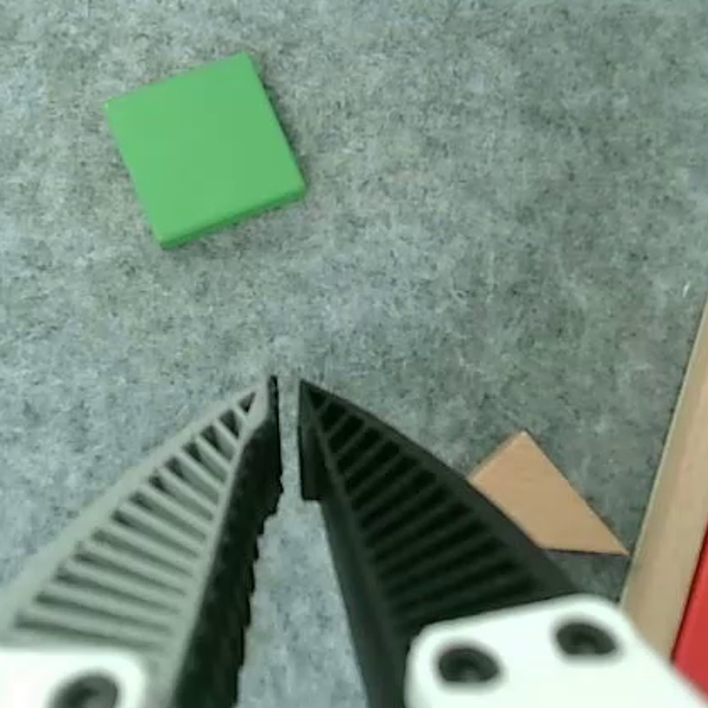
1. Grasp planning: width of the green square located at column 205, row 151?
3.6 cm
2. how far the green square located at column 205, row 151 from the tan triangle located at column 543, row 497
10.7 cm
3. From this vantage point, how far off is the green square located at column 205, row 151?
17.2 cm
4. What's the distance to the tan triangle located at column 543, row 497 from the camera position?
16.6 cm
